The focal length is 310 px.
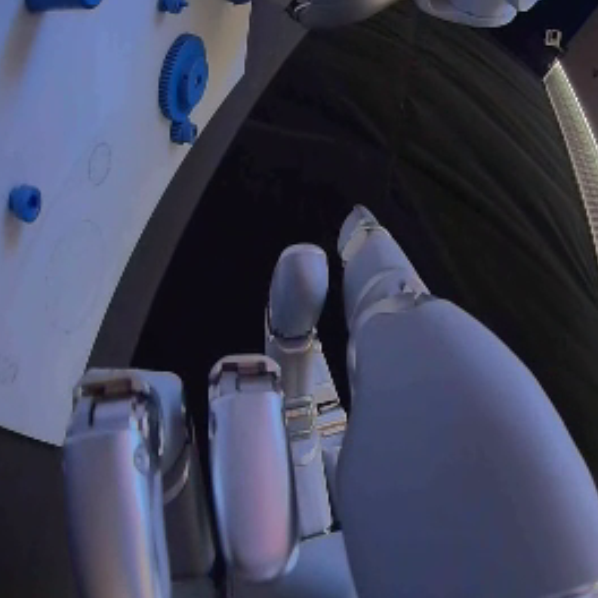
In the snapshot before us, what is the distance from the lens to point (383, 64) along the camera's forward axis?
107.3 cm

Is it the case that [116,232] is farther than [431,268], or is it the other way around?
[431,268]

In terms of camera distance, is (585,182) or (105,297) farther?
(585,182)

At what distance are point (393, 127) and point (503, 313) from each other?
0.610 meters

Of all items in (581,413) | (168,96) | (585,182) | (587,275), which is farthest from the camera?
(585,182)

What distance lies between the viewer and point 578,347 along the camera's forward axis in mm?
839

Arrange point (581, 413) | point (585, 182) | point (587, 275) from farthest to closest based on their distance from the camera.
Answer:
point (585, 182) → point (587, 275) → point (581, 413)

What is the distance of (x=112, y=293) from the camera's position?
24.7 centimetres

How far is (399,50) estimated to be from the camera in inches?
45.29

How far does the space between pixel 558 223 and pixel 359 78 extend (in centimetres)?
103.0

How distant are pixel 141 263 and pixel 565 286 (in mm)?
1370

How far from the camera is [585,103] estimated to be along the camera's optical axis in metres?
1.356

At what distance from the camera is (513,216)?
96.8cm

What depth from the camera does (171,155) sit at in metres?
0.281

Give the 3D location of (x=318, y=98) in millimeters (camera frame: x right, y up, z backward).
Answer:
(38, 503, -904)

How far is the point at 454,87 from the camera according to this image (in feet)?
3.864

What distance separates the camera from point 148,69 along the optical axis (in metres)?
0.202

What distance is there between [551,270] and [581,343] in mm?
271

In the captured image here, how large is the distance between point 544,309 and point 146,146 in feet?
3.853

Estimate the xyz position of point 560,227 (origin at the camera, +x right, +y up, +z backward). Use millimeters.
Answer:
(1169, 310, -1055)

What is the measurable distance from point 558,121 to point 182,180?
242.5cm

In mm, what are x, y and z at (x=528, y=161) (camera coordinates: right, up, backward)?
(1065, 580, -1159)
